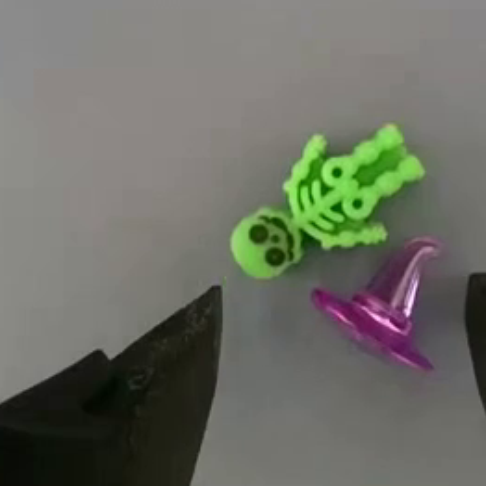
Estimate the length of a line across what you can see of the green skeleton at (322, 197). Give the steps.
True size ≈ 3.2 cm
Edge pixels: (237, 225), (421, 165)
Size in pixels = √((421 - 237)² + (225 - 165)²) = 194 px
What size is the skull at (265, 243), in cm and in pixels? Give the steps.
True size ≈ 1.1 cm
Edge pixels: (240, 263), (292, 224)
Size in pixels = √((292 - 240)² + (263 - 224)²) = 65 px
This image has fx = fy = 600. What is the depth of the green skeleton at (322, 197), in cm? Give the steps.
Depth = focal length × true size / size in pixels = 600 × 3.2 / 194 = 9.9 cm
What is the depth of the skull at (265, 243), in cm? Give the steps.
Depth = focal length × true size / size in pixels = 600 × 1.1 / 65 = 10.2 cm
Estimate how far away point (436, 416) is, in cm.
10.9
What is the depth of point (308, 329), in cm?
11.0
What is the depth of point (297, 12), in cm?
10.9
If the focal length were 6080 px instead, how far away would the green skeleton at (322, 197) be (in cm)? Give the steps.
Depth = focal length × true size / size in pixels = 6080 × 3.2 / 194 = 100.3 cm
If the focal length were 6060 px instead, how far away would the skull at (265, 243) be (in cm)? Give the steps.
Depth = focal length × true size / size in pixels = 6060 × 1.1 / 65 = 102.6 cm
